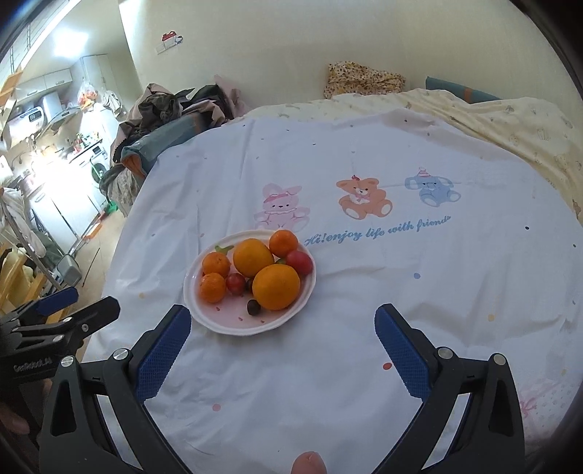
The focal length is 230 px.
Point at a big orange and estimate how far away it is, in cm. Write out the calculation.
Location: (276, 285)
Edges: (257, 301), (295, 271)
Apparent size = √((295 - 257)² + (301 - 271)²) = 48 px
Physical size ≈ 6.1 cm
Distance from the camera = focal length × physical size / apparent size = 230 × 6.1 / 48 = 29.2 cm
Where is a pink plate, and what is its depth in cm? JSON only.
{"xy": [227, 316], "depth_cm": 29.6}
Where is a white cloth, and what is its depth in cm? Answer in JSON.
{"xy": [324, 402], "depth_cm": 18.5}
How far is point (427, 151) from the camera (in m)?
0.50
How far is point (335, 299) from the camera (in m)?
0.28
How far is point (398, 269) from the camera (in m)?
0.29
